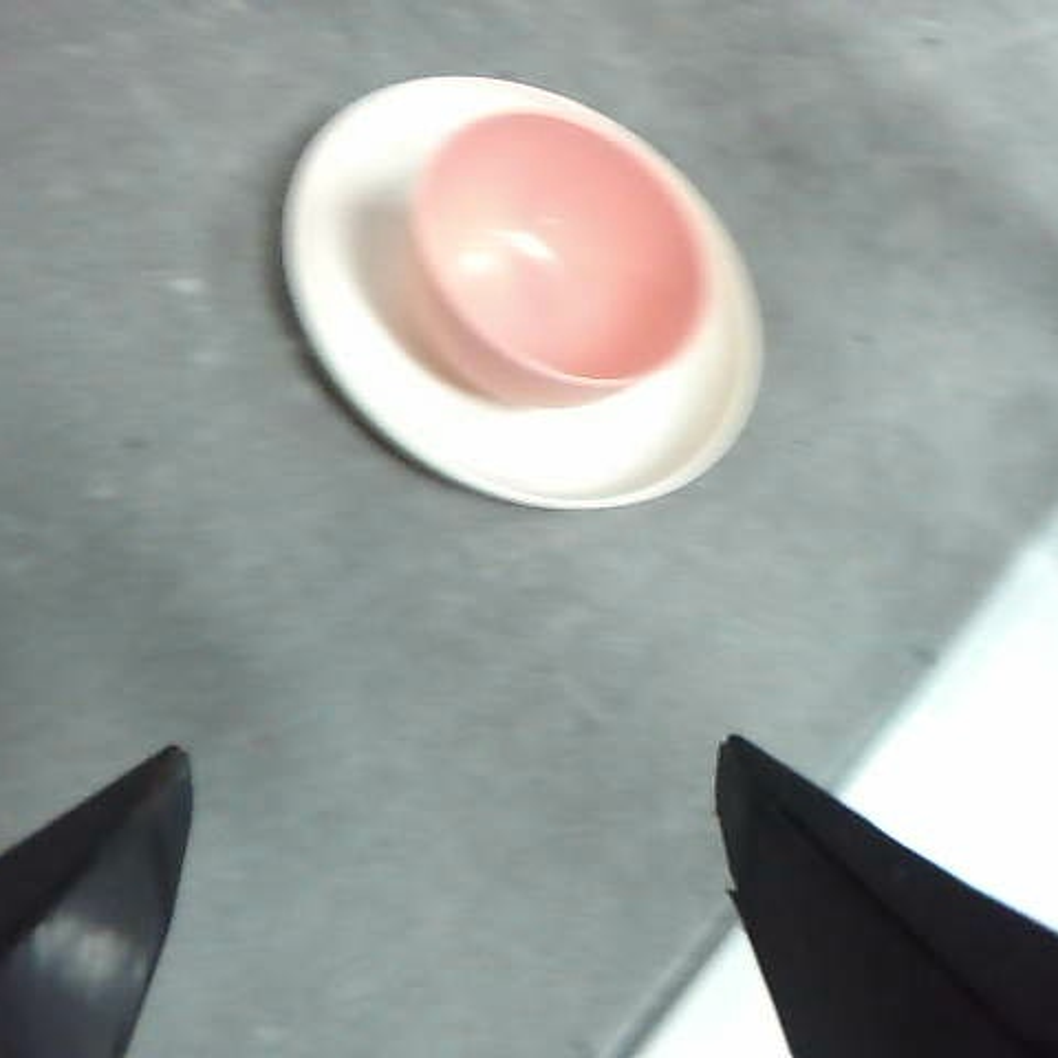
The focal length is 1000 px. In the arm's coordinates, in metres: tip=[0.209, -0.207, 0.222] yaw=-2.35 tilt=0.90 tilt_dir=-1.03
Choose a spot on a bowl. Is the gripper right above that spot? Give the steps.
Bowl: pixel (556, 232)
Spot straight below the gripper: (254, 954)
Gap right in the picture ≈ 0.097 m
Gap up in the picture ≈ 0.282 m
Picture right, in the arm's axes = (cos(yaw), sin(yaw)) = (cos(-2.35), sin(-2.35)) = (-0.703, -0.711)
Picture up, in the arm's axes = (-sin(yaw), cos(yaw)) = (0.711, -0.703)
Move = gap right × picture right + gap up × picture up = 0.097 × (-0.703, -0.711) + 0.282 × (0.711, -0.703) = (0.132, -0.267) m
Target = tip + move = (0.209, -0.207) + (0.132, -0.267) = (0.341, -0.474) m
Distance to move = √(0.132² + (-0.267)²) = 0.298 m
Lined up (within 0.02 m)? 0.298 ≥ 0.02, so no
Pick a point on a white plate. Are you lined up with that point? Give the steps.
White plate: pixel (633, 446)
Spot straight below the gripper: (254, 954)
Gap right in the picture ≈ 0.138 m
Gap up in the picture ≈ 0.200 m
Picture right, in the arm's axes = (cos(yaw), sin(yaw)) = (cos(-2.35), sin(-2.35)) = (-0.703, -0.711)
Picture up, in the arm's axes = (-sin(yaw), cos(yaw)) = (0.711, -0.703)
Move = gap right × picture right + gap up × picture up = 0.138 × (-0.703, -0.711) + 0.200 × (0.711, -0.703) = (0.045, -0.239) m
Target = tip + move = (0.209, -0.207) + (0.045, -0.239) = (0.254, -0.446) m
Distance to move = √(0.045² + (-0.239)²) = 0.243 m
Lined up (within 0.02 m)? 0.243 ≥ 0.02, so no
